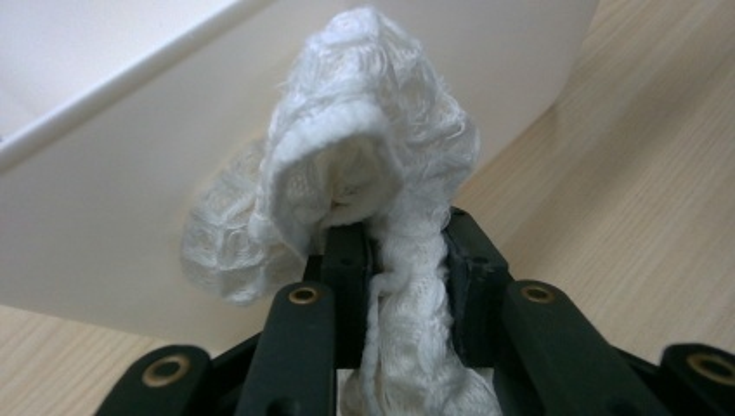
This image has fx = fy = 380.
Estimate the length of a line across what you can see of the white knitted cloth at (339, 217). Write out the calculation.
Physical size ≈ 6.4 cm
Opposite edges: (185, 229), (448, 209)
Size in pixels = √((448 - 185)² + (229 - 209)²) = 264 px
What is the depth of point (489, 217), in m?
0.197
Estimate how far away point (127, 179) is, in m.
0.077
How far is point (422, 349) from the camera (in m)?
0.075
